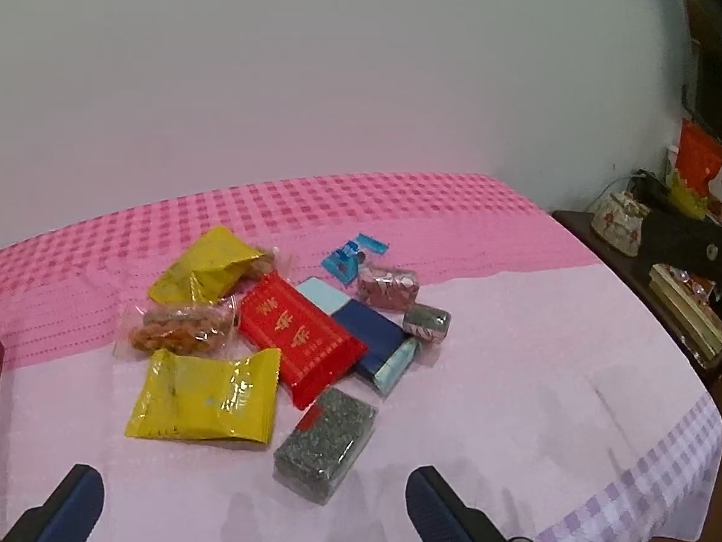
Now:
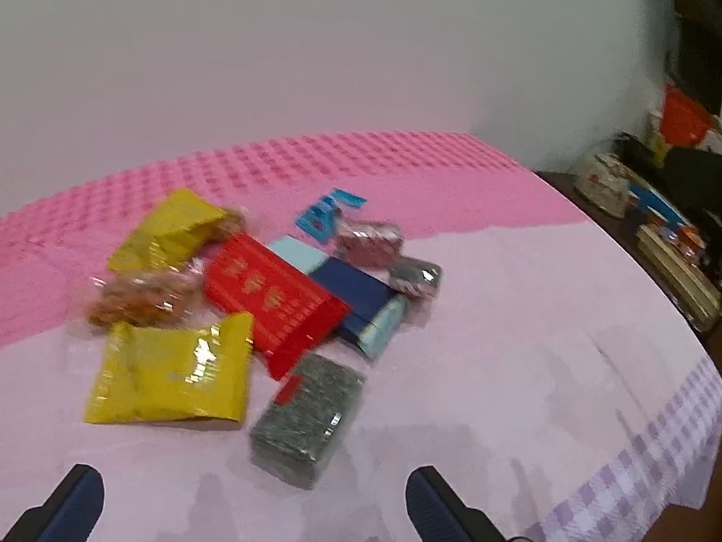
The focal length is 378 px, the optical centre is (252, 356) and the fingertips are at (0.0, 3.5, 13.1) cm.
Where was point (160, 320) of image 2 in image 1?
[198, 349]
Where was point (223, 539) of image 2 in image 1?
out of view
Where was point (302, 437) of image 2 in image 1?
[319, 459]
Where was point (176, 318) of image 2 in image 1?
[212, 349]
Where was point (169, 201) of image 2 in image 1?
[207, 237]
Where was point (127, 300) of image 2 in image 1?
[168, 329]
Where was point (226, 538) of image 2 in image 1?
out of view
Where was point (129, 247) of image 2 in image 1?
[169, 279]
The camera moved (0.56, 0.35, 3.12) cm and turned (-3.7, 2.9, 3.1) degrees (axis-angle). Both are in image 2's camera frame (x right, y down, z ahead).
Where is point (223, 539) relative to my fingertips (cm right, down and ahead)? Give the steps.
In image 1: out of view, so can't triangulate
Depth by eye ≈ 16.5 cm
Right of the camera ≈ -1.4 cm
Down from the camera ≈ 8.7 cm
Offset = (right, down, depth) - fingertips = (-1.4, 8.7, 16.5) - (0.0, 3.5, 13.1) = (-1.4, 5.2, 3.4) cm
If I closed now, would that point be between the fingertips? no
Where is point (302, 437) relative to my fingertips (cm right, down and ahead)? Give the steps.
In image 1: (319, 459)
Lens distortion: small
With the camera's turn undone = (319, 459) rotated by (3.7, -2.9, -3.1) degrees = (303, 429)
Parallax in y = 429 - 437 = -8 px, too small to triangulate
Depth by eye ≈ 17.3 cm
Right of the camera = (x - centre x) · depth / focal length = (302 - 252) · 17.3 / 378 = 2.3 cm
Down from the camera = (y - centre y) · depth / focal length = (437 - 356) · 17.3 / 378 = 3.7 cm
Offset = (right, down, depth) - fingertips = (2.3, 3.7, 17.3) - (0.0, 3.5, 13.1) = (2.3, 0.2, 4.2) cm
If I closed now, would that point be between the fingertips? no
